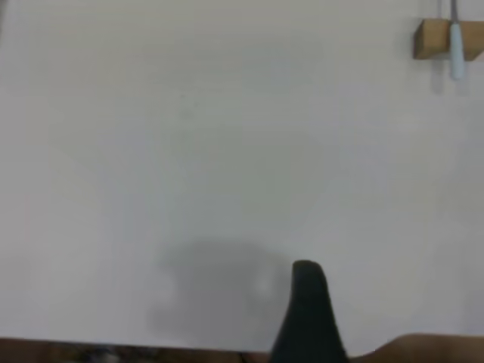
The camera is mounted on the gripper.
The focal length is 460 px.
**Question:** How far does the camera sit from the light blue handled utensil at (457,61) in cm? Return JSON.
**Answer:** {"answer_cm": 43.8}

